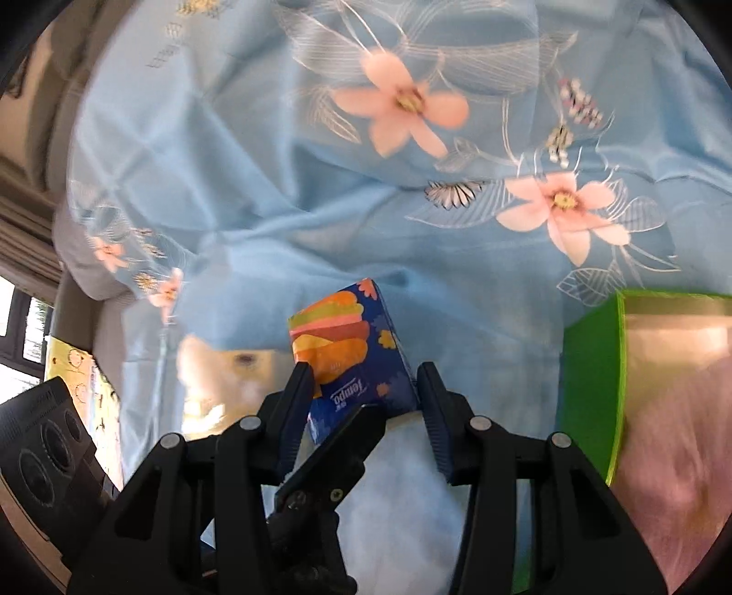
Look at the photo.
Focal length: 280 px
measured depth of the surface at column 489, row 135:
0.176 metres
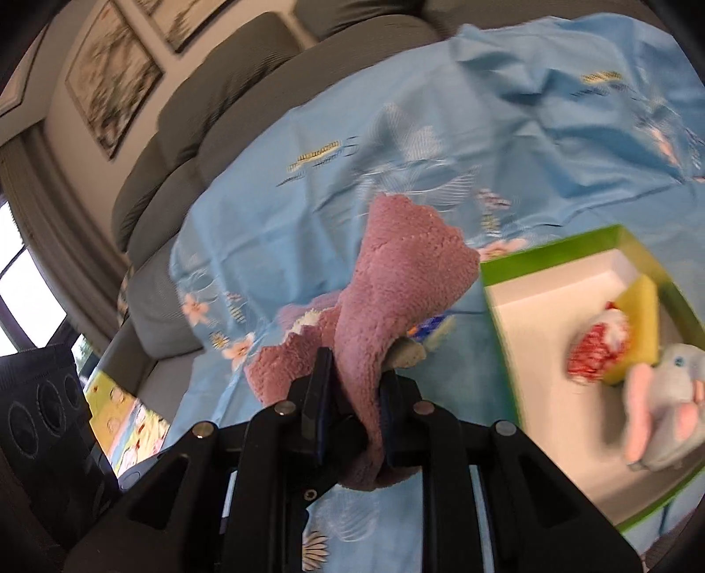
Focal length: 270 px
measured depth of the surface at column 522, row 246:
0.347 metres
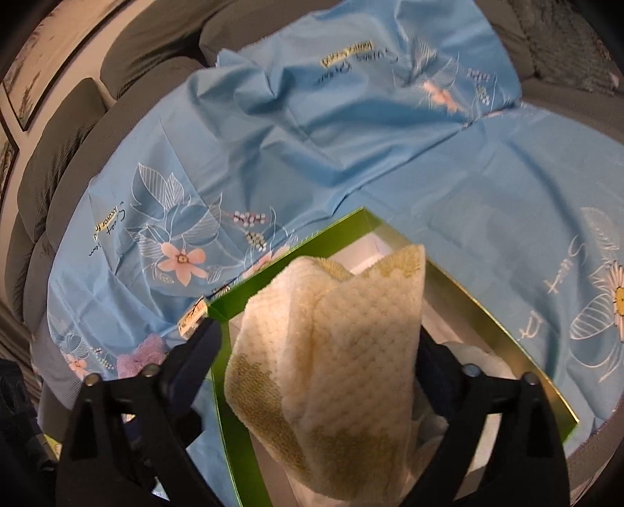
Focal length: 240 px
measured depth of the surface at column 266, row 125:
0.344 metres
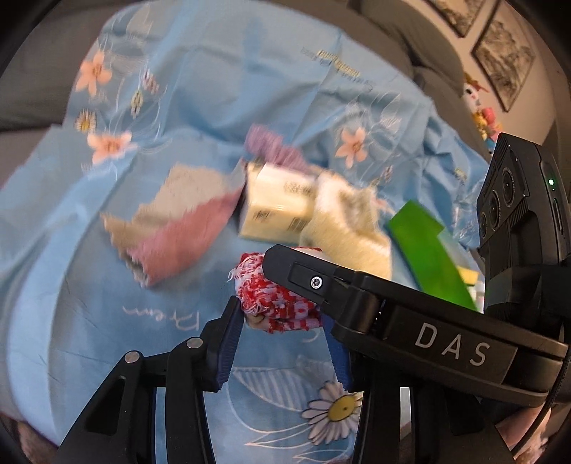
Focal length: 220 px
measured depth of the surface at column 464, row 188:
0.562 metres
